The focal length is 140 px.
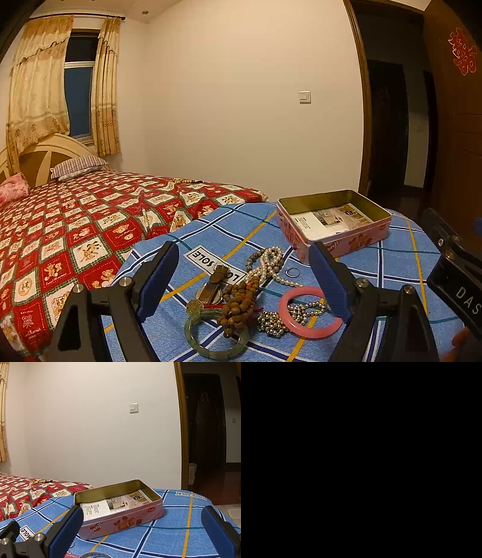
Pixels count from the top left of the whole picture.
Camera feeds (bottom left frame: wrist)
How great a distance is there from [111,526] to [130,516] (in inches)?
1.82

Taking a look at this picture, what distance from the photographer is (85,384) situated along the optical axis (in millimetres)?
1469

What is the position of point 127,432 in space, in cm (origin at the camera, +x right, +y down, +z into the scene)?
(6.6, -27.5, 140.3)

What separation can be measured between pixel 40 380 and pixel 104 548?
2417 millimetres

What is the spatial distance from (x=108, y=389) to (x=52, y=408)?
0.89m

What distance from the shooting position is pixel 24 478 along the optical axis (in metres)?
0.94

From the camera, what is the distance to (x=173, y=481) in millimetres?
1338

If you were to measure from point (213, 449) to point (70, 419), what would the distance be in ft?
8.69

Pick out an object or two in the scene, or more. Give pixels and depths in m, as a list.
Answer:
- tin [121, 514]: 0.270 m
- dark doorway [210, 424]: 2.362 m

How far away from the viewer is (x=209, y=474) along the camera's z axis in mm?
2222

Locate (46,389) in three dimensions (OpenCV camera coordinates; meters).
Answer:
(-1.125, -1.030, 1.700)

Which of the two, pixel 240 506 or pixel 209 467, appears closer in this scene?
pixel 240 506

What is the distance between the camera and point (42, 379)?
1711 mm

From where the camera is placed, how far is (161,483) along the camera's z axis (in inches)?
54.67

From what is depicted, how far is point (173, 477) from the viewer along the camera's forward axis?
4.350 ft

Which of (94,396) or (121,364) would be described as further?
(94,396)

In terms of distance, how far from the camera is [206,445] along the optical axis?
2467 mm

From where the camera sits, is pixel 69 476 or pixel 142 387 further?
pixel 69 476
